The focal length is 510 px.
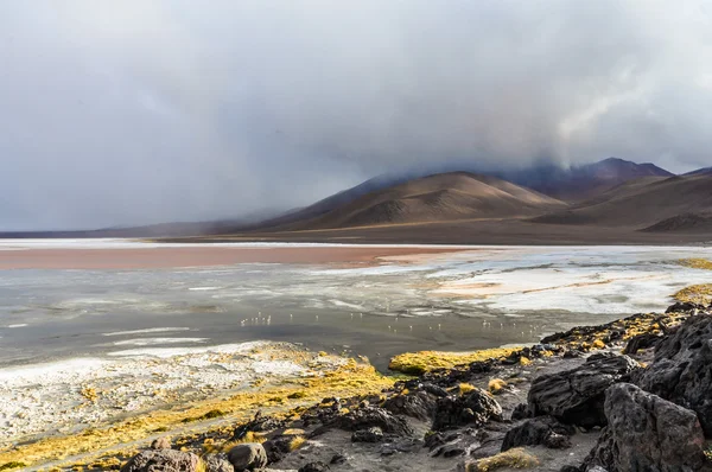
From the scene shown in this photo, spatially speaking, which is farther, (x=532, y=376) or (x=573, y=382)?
(x=532, y=376)

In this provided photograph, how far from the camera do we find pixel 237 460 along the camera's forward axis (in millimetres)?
6246

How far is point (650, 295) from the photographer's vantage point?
22.7m

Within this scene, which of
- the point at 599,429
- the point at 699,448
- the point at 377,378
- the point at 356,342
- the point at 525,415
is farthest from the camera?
the point at 356,342

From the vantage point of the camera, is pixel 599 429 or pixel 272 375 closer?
pixel 599 429

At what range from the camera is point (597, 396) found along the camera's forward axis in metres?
5.93

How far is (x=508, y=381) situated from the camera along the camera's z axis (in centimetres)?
974

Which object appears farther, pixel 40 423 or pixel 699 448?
pixel 40 423

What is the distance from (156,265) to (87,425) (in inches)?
1456

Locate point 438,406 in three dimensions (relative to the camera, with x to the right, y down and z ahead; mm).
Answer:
(1220, 2520, 7578)

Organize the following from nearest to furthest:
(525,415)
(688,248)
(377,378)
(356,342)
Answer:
(525,415) < (377,378) < (356,342) < (688,248)

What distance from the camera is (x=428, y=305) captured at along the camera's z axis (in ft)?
71.1

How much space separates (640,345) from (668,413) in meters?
6.98

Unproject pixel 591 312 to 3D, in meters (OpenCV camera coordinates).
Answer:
(9.00, 2.92, 19.56)

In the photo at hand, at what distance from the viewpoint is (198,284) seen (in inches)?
1158

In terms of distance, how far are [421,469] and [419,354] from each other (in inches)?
310

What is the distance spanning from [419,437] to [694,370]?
377 centimetres

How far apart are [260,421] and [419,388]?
278cm

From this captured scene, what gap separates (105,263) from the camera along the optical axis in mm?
46188

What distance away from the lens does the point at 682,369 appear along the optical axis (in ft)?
16.0

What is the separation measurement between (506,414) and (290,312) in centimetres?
1336

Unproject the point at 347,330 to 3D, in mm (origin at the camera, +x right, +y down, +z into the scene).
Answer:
(-299, 3175, 17234)

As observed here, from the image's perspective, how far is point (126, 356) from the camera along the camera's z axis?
45.4 feet
